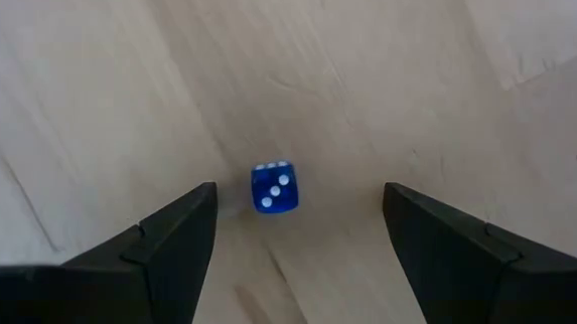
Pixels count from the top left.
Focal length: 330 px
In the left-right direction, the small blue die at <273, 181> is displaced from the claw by 11 millimeters to the left.
